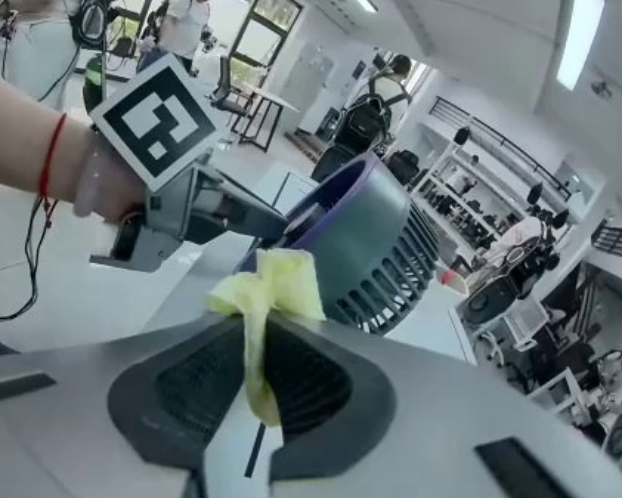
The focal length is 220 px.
Given pixel (380, 86) and pixel (121, 259), return the one closer to the camera. pixel (121, 259)
I want to know how far pixel (438, 312) is from the camera. Answer in millimetres. Digits only. 452
Need depth of pixel (173, 176) from the camera. Answer in millimetres. Digits only. 113
Pixel (178, 235): less than 60 millimetres from camera? Yes or no? No
